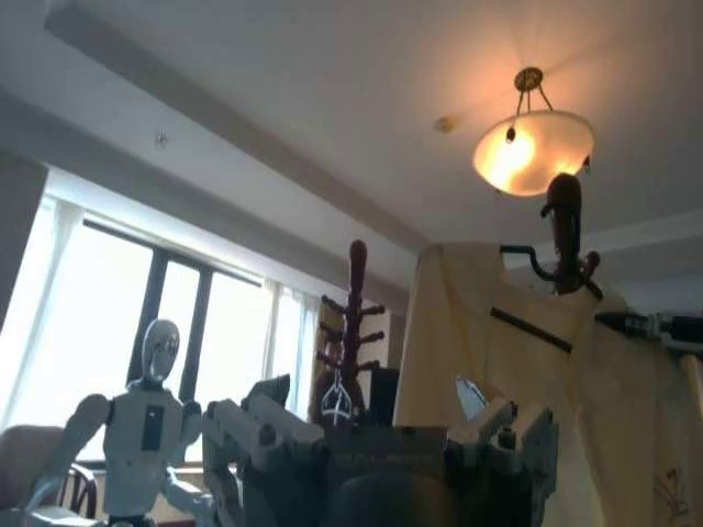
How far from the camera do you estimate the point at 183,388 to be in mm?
4302

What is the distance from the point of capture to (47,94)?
94.58 inches

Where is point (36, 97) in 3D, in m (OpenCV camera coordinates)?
(-2.205, -0.877, 2.447)

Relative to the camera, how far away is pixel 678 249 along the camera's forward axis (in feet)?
10.61

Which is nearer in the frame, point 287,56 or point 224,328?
point 287,56

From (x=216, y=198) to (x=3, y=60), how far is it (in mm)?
1558

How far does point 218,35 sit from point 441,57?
1.26m

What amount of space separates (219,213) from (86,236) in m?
1.60

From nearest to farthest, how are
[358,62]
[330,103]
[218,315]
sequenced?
[358,62] < [330,103] < [218,315]

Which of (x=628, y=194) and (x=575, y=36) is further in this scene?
(x=628, y=194)

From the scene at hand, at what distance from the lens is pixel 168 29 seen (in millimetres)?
2002

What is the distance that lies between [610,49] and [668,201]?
163.4 centimetres

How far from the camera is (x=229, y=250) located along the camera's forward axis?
3.82m

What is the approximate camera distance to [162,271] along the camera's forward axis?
169.76 inches

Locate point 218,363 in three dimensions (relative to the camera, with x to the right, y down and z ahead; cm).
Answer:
(-181.3, 95.1, 465.6)

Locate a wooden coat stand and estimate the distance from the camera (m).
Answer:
[565, 220], 1.014 m

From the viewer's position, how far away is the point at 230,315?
15.940ft

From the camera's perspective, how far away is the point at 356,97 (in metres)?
2.31
